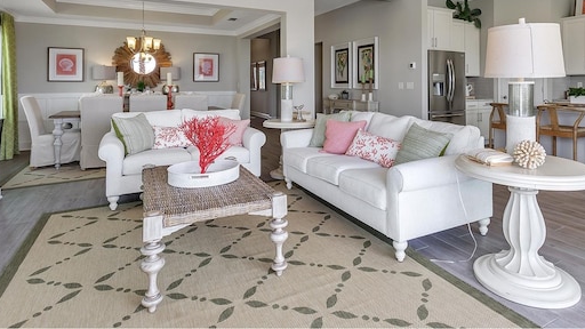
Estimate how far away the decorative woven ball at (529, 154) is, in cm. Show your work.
Edge pixels: (512, 154), (546, 154)
True size ≈ 18.4 cm
Size in the image = 546 - 512 = 34 px
Focal length ≈ 380 px
Distance = focal length × true size / size in the image = 380 × 18.4 / 34 = 205.6 cm
